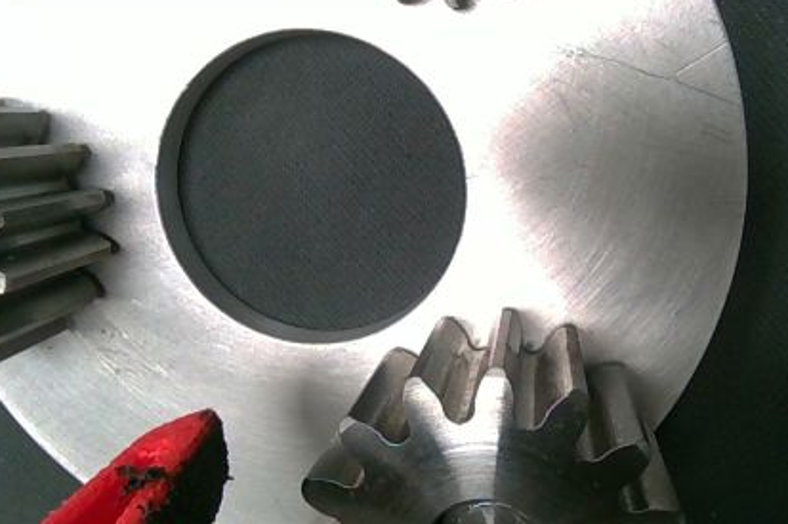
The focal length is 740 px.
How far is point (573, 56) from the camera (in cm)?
11.2
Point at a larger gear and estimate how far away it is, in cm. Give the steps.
Position in the image: (493, 490)
Edges: (319, 510), (678, 510)
Apparent span = 678 − 319 = 359 px
Actual span ≈ 4.6 cm
Distance = focal length × actual span / apparent span = 740 × 4.6 / 359 = 9.5 cm
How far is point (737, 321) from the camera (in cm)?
12.3
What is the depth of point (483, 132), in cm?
11.5
